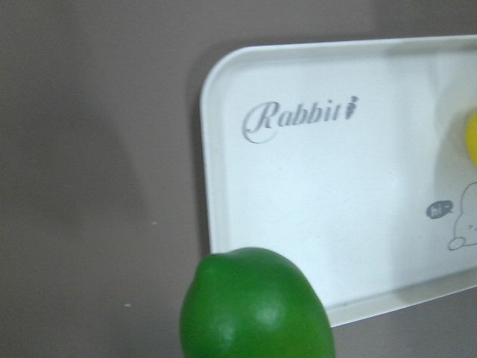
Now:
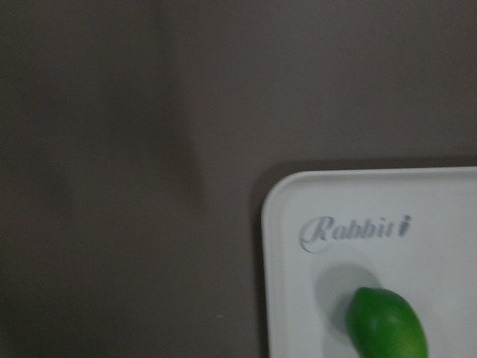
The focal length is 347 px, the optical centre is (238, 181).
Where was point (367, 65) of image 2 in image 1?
out of view
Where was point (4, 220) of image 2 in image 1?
out of view
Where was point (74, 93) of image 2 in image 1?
out of view
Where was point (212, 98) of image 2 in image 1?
out of view
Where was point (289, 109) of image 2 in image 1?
out of view
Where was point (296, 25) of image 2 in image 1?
out of view
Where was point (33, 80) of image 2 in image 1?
out of view
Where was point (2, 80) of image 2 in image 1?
out of view
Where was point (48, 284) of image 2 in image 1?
out of view
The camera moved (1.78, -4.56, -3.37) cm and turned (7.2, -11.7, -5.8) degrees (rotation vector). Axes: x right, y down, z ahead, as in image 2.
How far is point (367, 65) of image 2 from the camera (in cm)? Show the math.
Match in image 1: out of view, so can't triangulate
Depth ≈ 26.3 cm
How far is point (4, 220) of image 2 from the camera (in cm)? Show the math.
Match in image 1: out of view, so can't triangulate
Depth ≈ 26.1 cm
